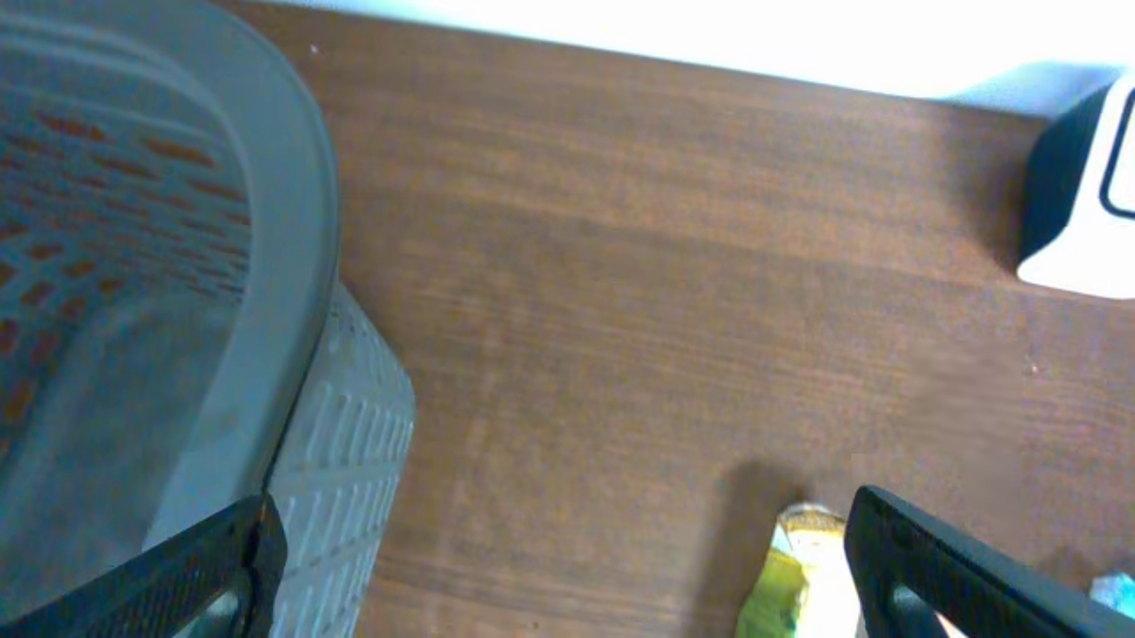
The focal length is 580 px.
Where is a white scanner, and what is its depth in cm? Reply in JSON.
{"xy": [1082, 195], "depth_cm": 36.0}
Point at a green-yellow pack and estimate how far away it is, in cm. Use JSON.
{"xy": [791, 576], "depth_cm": 33.7}
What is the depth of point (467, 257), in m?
0.421
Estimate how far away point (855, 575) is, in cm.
9.4
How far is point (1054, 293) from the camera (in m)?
0.410
